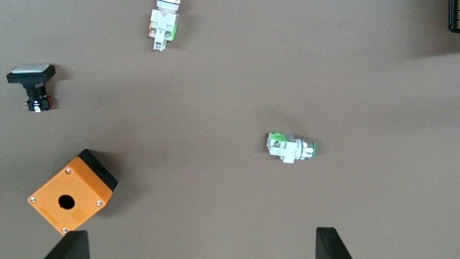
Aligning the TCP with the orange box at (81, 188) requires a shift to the left.
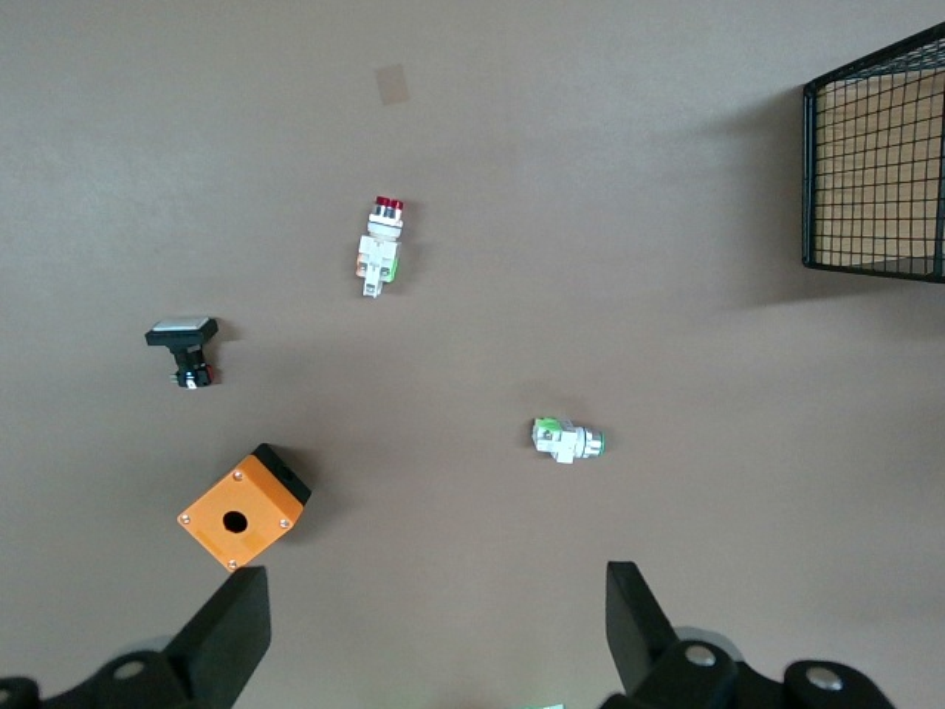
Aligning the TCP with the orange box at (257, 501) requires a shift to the left.
